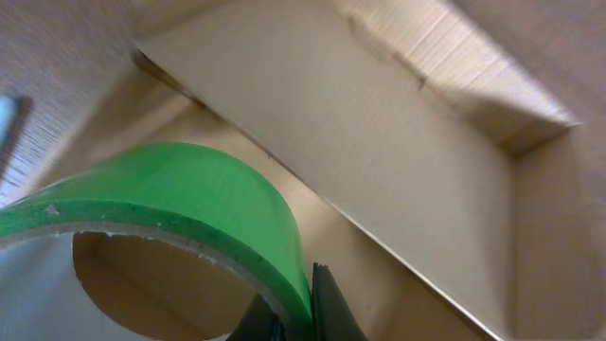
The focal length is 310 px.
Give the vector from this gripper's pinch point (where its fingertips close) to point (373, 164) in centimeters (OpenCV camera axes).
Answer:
(3.4, -3.7, 4.9)

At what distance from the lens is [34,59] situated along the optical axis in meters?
0.21

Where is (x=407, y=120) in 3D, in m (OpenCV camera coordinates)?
(0.060, -0.027, 0.173)

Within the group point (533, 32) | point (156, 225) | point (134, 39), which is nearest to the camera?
point (156, 225)

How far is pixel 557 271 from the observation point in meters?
0.14

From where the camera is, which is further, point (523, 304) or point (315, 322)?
point (523, 304)

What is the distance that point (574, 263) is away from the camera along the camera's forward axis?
5.31 inches

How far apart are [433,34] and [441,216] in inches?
4.28

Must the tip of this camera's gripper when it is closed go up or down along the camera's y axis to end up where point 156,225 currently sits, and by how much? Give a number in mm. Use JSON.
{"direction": "up", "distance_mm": 23}

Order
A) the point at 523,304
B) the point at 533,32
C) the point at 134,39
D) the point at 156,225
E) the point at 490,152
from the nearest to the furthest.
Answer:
the point at 156,225, the point at 134,39, the point at 523,304, the point at 490,152, the point at 533,32

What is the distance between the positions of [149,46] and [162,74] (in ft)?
0.04

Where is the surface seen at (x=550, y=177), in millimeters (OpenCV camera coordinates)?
(144, 5, 174)

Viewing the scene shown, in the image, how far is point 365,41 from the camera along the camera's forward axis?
0.19 m

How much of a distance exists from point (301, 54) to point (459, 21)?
9.4 cm

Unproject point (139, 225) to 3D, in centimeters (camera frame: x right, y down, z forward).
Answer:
(-3.3, 1.2, 6.2)

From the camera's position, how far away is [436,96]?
7.91 inches

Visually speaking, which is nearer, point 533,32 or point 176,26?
point 176,26

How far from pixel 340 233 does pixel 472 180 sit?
0.300 ft

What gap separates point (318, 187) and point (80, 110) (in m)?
0.19

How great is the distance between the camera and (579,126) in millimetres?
182

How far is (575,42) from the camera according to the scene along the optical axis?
22.3cm

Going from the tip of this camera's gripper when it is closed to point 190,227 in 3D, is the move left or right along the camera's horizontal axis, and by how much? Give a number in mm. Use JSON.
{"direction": "left", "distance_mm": 23}

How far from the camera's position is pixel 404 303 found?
0.737 feet

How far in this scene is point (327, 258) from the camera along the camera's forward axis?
21.9 centimetres

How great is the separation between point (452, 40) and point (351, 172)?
111 mm

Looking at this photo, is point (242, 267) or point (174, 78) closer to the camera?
point (242, 267)

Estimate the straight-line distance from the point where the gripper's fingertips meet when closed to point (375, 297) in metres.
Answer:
0.15
